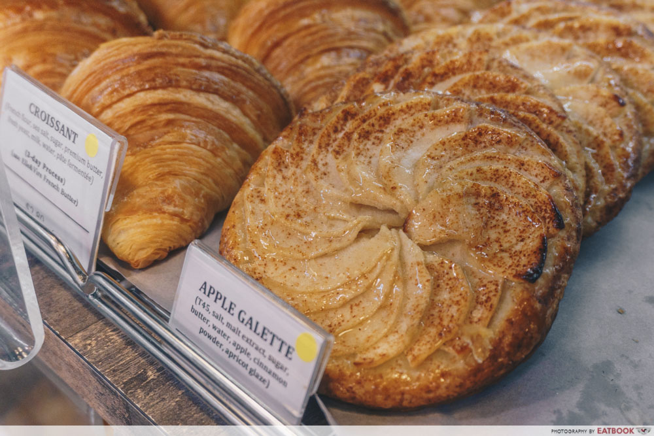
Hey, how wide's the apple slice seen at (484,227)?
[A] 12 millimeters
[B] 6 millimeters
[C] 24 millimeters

C

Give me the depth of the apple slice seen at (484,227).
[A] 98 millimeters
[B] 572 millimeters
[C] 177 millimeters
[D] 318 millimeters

D

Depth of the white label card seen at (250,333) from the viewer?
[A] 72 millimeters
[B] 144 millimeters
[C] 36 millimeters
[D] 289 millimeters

D

